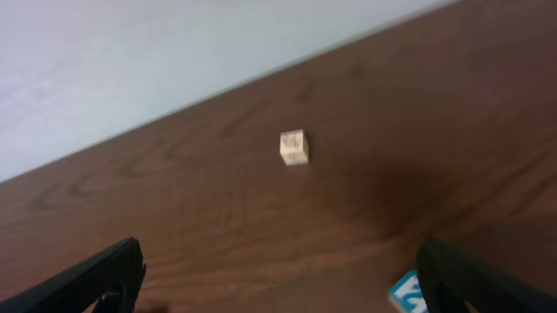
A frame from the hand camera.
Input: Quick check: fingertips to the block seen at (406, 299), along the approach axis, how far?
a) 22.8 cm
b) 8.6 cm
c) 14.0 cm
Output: b)
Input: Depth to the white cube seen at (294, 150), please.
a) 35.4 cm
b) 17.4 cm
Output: a)
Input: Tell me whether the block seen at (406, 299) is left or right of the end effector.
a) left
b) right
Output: b)
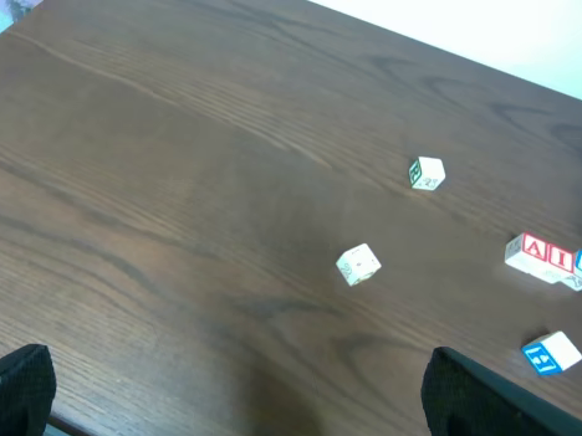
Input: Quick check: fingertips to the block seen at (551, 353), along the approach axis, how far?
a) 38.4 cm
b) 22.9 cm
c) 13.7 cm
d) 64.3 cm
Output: b)
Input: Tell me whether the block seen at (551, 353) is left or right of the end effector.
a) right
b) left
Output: a)
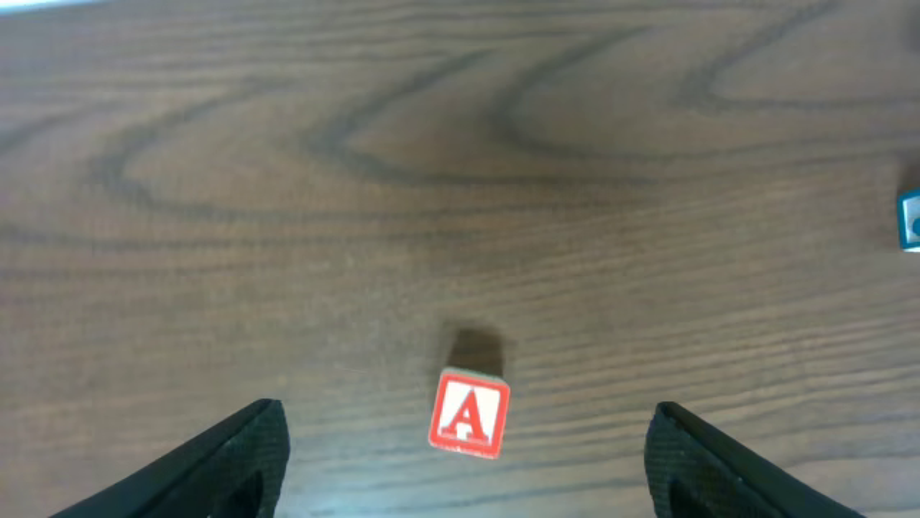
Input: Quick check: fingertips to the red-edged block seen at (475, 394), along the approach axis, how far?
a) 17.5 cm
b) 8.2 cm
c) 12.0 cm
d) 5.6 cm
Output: b)
